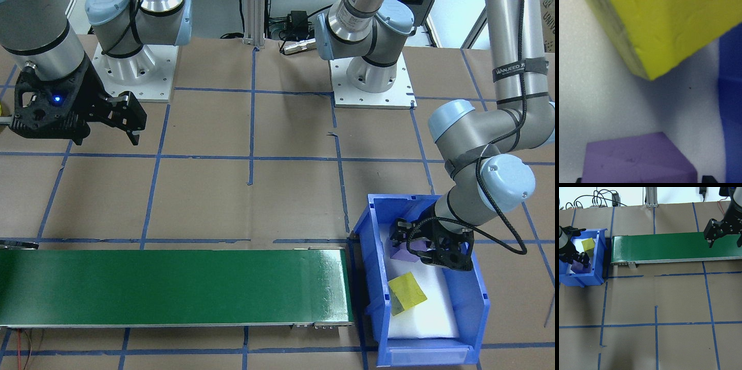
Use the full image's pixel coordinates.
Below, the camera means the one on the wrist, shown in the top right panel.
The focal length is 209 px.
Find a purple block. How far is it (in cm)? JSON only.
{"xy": [637, 174], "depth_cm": 10.9}
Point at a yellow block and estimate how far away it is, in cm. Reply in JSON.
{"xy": [675, 31], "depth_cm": 8.9}
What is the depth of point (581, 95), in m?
0.15
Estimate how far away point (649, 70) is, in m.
0.09
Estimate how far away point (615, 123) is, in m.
0.16
